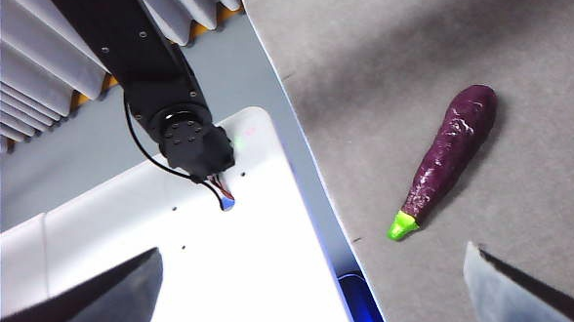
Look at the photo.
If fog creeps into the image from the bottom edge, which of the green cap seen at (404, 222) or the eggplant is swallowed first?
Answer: the green cap
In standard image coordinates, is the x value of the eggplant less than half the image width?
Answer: no
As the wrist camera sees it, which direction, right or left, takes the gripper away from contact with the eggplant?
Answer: left
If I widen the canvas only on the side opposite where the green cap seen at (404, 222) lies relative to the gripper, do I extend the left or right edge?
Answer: left
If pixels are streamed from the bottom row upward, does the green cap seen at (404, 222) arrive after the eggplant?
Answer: no
